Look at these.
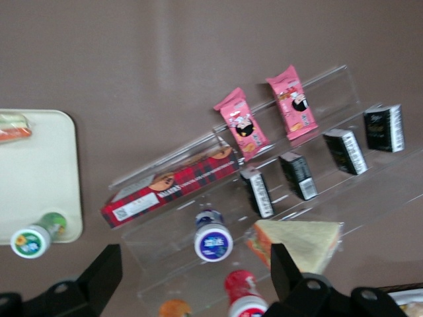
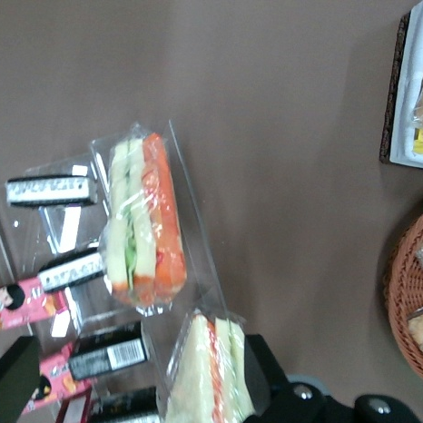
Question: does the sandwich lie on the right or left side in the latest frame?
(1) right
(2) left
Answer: (2) left

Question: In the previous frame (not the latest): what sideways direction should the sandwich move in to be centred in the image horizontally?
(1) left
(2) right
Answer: (1) left

